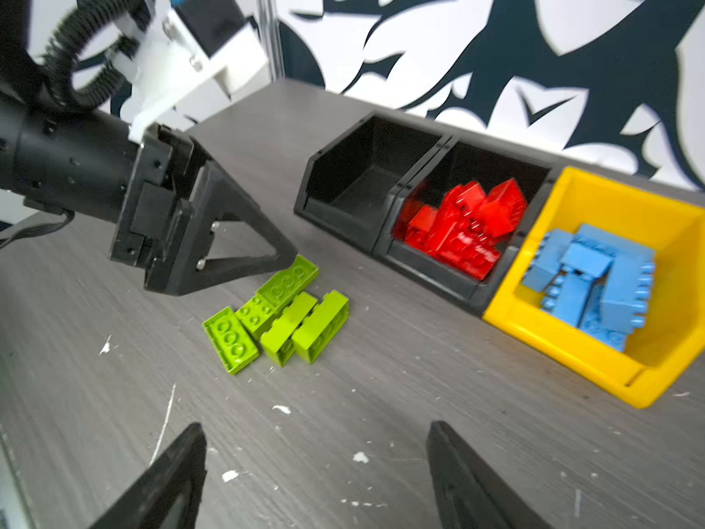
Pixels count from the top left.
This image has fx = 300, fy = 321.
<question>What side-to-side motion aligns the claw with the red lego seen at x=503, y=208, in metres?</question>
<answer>From here, 0.177 metres right.</answer>
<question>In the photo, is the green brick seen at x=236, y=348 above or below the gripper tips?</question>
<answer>In the photo, the green brick seen at x=236, y=348 is above the gripper tips.</answer>
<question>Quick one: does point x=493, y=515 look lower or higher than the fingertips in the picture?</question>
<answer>In the picture, point x=493, y=515 appears lower than the fingertips.</answer>
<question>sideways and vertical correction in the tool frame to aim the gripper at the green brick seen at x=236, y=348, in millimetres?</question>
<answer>Shift 80 millimetres left and 115 millimetres down.</answer>
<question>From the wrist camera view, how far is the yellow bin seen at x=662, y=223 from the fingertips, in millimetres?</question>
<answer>Looks like 390 millimetres.</answer>
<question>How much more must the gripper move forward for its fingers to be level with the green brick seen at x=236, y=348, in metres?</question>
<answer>Something like 0.171 metres.</answer>
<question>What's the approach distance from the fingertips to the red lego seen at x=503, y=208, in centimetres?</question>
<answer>The red lego seen at x=503, y=208: 21.0 centimetres.</answer>
